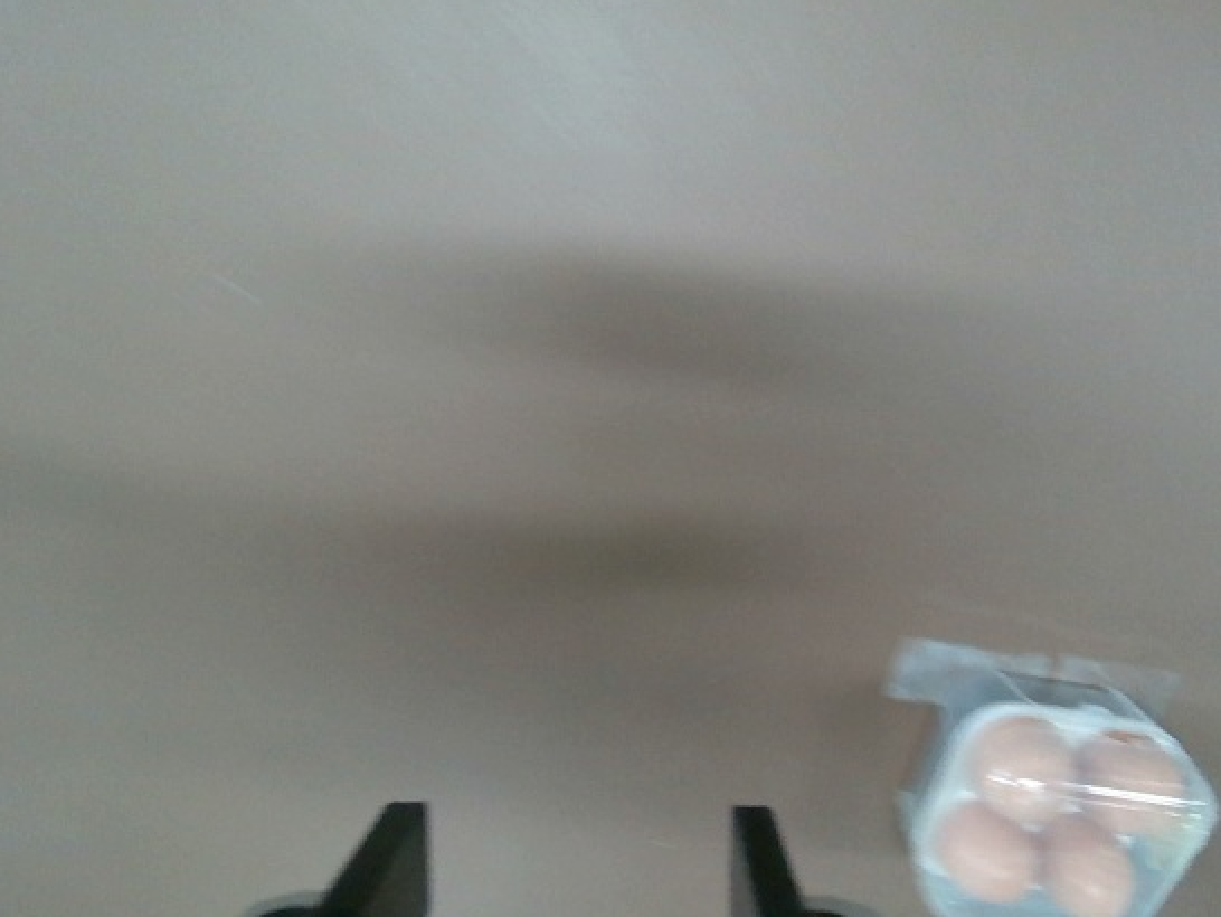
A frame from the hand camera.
Looking through the camera, the egg near (987, 851) is about 36.4 cm away.
The width across the egg near (987, 851) works out to 4.8 cm.
